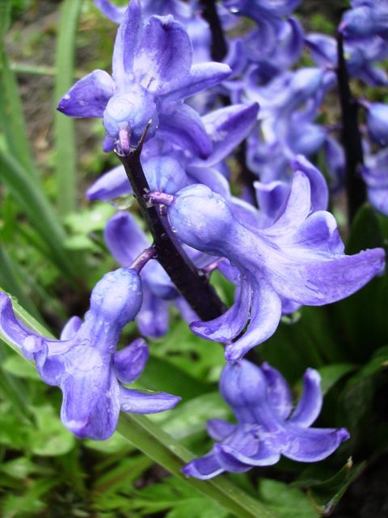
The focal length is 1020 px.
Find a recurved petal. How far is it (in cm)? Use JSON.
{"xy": [327, 277], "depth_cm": 14.5}
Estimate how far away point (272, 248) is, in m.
0.151
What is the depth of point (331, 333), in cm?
22.4
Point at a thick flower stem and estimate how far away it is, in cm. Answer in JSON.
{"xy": [350, 135], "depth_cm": 22.0}
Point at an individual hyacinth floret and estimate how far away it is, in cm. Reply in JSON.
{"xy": [269, 260], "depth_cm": 15.0}
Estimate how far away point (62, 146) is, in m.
0.296
